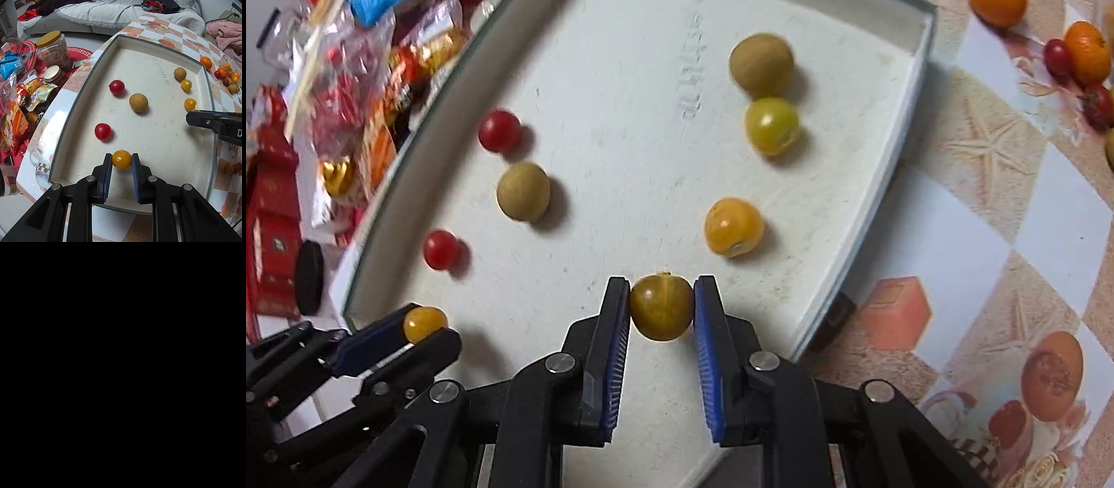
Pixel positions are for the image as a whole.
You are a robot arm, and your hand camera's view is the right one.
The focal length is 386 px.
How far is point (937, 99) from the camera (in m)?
0.140
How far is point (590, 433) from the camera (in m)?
0.062
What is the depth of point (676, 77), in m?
0.176
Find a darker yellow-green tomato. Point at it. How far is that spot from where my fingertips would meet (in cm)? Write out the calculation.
Where the fingertips would meet: pixel (662, 299), depth ≈ 12.9 cm
Darker yellow-green tomato: pixel (660, 305), depth ≈ 11.1 cm
Ahead = object depth − fingertip depth = 11.1 − 12.9 = -1.8 cm
Right of the fingertips ≈ 0.0 cm
Down from the fingertips ≈ -0.3 cm
Distance = √(ahead² + right² + down²) = √((-1.8)² + 0.0² + (-0.3)²) = 1.8 cm
